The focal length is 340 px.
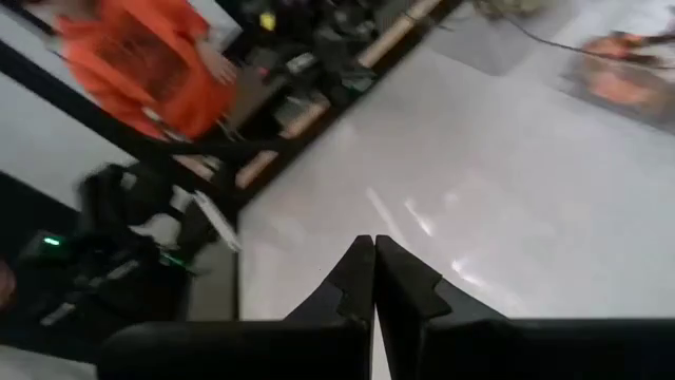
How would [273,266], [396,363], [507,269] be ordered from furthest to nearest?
[273,266] → [507,269] → [396,363]

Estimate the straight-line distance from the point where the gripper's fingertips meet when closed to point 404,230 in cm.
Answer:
33.9

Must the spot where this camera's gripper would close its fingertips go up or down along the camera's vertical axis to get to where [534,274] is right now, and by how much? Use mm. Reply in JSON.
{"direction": "down", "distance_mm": 57}

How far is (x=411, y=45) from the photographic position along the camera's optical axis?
0.723 meters

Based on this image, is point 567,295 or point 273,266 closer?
point 567,295

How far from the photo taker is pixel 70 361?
189.6cm

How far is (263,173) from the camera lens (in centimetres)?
82.0

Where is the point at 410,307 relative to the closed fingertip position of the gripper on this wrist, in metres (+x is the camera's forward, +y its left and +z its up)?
(-0.044, -0.002, -0.004)

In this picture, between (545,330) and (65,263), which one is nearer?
(545,330)

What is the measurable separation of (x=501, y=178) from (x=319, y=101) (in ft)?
1.857

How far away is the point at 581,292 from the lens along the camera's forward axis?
0.905ft

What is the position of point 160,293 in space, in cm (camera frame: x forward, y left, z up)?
(80.1, 43.2, -24.2)

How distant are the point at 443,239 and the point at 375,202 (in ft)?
0.455

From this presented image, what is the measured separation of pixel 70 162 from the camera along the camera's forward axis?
2419 mm

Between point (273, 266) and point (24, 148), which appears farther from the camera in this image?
point (24, 148)

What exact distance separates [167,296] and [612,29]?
947 mm

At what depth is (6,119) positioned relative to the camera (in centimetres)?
219.9

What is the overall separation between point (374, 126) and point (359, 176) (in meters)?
0.120

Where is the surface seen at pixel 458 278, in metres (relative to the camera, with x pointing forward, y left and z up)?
(0.354, -0.117, -0.090)

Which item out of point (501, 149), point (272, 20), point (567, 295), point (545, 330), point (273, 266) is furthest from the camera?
point (273, 266)

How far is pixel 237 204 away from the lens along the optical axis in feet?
2.644

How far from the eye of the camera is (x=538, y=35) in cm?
49.1

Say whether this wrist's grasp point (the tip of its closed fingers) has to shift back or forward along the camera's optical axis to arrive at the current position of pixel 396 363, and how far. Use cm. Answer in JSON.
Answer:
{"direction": "back", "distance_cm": 3.0}

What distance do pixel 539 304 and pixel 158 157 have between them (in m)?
0.688

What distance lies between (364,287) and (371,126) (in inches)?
23.50

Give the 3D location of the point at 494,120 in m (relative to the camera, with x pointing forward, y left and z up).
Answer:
(0.451, -0.196, 0.092)

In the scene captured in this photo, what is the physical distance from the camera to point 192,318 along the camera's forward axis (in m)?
0.661
